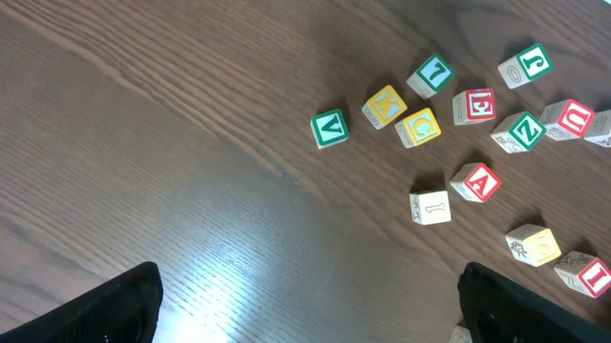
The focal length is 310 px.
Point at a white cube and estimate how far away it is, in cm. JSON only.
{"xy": [430, 203], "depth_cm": 30.3}
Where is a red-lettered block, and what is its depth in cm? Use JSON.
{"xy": [475, 181], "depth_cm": 30.5}
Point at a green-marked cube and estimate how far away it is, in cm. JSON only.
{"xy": [329, 130], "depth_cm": 30.2}
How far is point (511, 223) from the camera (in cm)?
33.5
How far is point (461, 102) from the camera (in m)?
0.317
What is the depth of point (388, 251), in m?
0.332
